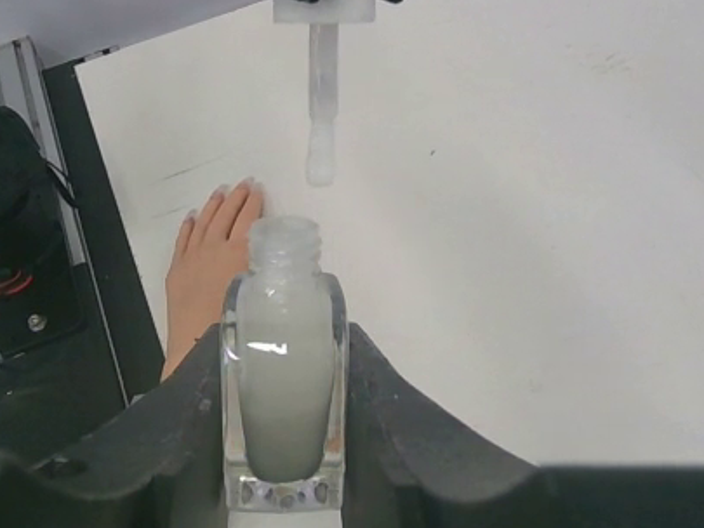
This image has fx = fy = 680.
**If I'm looking through this camera, how far away is the point at x=160, y=197? No need to be exact.**
59 cm

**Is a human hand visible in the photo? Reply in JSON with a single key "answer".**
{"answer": "yes"}

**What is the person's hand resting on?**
The hand is resting on a white surface.

**camera to the point at x=511, y=353 distance pls
No need to be exact.**
49 cm

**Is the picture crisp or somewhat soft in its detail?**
The picture is somewhat soft, with limited fine detail.

**Looking at this photo, what's the depth of the open bottle at pixel x=285, y=415? No need to be exact.**
11 cm

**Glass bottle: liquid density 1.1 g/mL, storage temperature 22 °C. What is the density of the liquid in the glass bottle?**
The liquid's density is 1.1 g/mL.

**How far is the point at x=18, y=28 from me, looking through this camera? No need to be exact.**
73 cm

